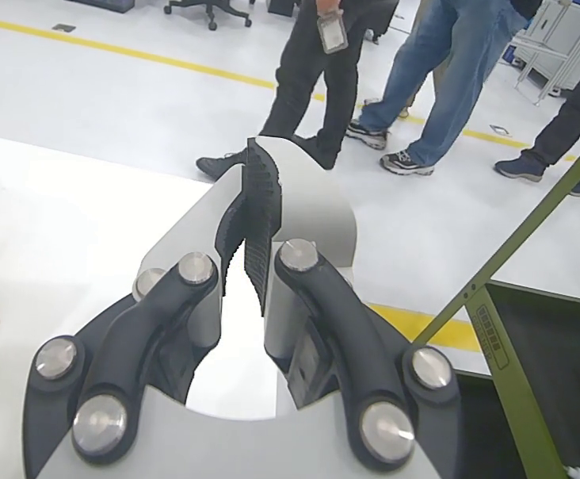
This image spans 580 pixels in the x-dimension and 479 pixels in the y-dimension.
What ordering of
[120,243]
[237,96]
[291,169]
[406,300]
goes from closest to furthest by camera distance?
[291,169]
[120,243]
[406,300]
[237,96]

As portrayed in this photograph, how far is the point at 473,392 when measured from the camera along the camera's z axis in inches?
39.61

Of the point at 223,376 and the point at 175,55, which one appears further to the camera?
the point at 175,55

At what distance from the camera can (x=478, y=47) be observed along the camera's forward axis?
136.8cm

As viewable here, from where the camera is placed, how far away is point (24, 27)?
185.3 centimetres

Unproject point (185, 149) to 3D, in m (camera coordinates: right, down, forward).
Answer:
(-0.455, -0.365, 1.531)

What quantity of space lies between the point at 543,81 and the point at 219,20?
3106 millimetres

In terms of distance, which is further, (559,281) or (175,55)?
(175,55)

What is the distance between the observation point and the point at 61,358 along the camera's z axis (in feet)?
0.236

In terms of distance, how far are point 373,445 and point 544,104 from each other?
4.018 meters

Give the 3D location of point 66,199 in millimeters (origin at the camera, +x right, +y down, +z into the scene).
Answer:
(-262, -42, 415)

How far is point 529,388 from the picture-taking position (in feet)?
2.005

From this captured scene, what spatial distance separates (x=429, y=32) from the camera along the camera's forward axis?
154.9cm

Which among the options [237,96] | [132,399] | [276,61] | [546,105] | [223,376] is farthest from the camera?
[546,105]

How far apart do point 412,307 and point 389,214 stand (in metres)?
0.435

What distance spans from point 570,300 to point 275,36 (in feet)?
8.624

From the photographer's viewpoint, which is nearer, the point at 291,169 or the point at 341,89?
the point at 291,169

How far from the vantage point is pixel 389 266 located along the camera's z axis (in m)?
1.401

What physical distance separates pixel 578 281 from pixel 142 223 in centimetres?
183.4

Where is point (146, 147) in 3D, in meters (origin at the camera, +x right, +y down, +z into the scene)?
(-0.600, -0.360, 1.469)

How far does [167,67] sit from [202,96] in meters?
0.344

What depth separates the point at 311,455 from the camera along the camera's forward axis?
0.066 m

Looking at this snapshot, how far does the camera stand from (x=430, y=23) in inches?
60.14
